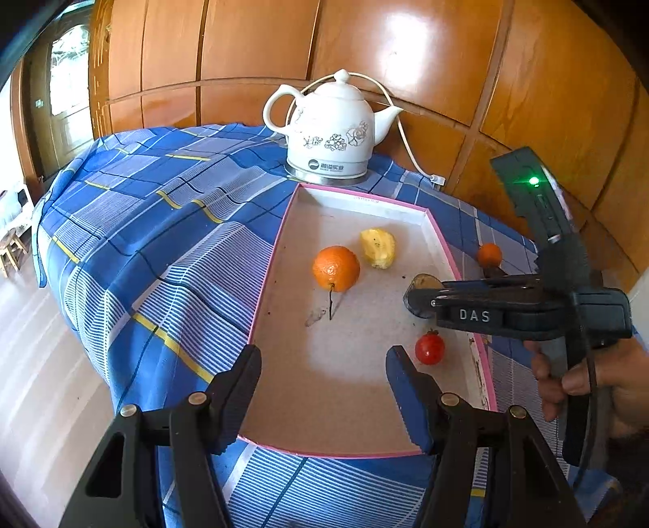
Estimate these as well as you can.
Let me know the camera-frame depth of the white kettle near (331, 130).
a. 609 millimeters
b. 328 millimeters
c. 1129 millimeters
b
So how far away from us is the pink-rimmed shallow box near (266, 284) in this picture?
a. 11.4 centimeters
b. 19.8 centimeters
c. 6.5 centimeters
b
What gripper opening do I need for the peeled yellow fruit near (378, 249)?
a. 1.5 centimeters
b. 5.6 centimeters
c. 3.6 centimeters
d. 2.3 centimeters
c
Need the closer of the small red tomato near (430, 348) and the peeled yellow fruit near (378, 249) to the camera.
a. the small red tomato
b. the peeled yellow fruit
a
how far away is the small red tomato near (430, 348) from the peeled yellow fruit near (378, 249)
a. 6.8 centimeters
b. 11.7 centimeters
b
